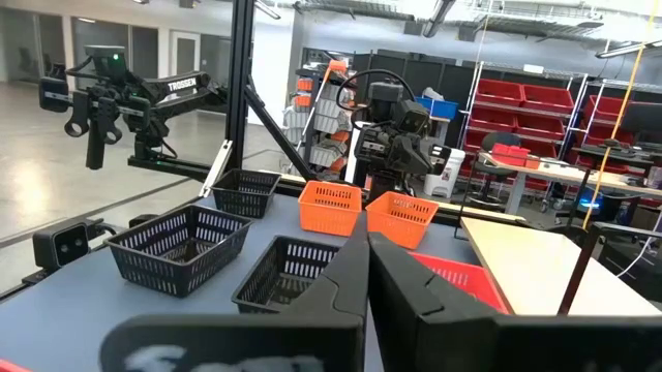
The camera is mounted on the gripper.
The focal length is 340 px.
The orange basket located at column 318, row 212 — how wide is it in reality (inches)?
4.2
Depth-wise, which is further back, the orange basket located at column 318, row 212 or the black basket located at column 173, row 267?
orange basket
